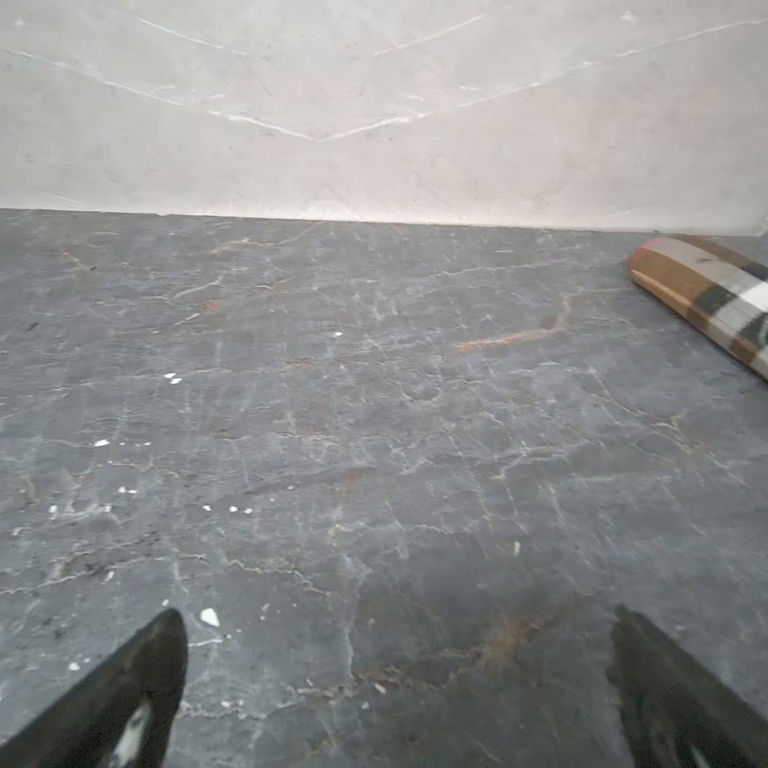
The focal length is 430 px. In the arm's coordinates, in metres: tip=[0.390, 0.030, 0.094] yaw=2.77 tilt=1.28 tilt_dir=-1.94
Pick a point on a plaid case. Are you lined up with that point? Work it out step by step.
Plaid case: pixel (758, 319)
Going straight down, the gripper lands at: (409, 724)
Gap right in the image ≈ 0.210 m
Gap up in the image ≈ 0.180 m
Image right, in the arm's axes = (cos(yaw), sin(yaw)) = (cos(2.77), sin(2.77)) = (-0.932, 0.363)
Image up, in the arm's axes = (-sin(yaw), cos(yaw)) = (-0.363, -0.932)
Move = gap right · image right + gap up · image up = 0.210 · (-0.932, 0.363) + 0.180 · (-0.363, -0.932) = (-0.261, -0.092) m
Goal = tip + move = (0.390, 0.030) + (-0.261, -0.092) = (0.129, -0.062) m
Length of the move = √((-0.261)² + (-0.092)²) = 0.277 m
Lined up (within 0.02 m)? 0.277 ≥ 0.02, so no
